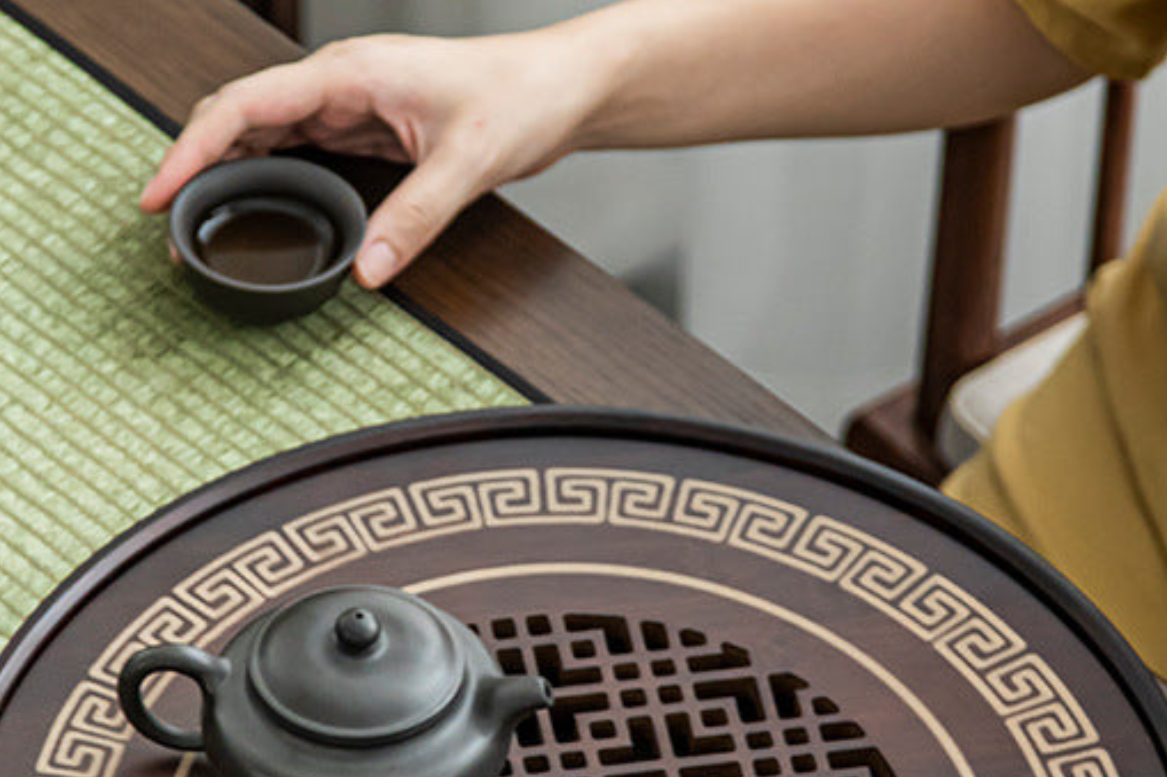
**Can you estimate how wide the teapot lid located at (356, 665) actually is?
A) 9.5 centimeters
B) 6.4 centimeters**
B)

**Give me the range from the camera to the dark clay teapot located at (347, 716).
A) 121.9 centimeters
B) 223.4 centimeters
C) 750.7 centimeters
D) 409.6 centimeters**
A)

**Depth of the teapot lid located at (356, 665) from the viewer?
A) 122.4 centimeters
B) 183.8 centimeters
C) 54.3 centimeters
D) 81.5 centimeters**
A)

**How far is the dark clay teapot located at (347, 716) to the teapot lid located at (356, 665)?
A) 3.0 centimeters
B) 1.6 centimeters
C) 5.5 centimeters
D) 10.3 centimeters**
B)

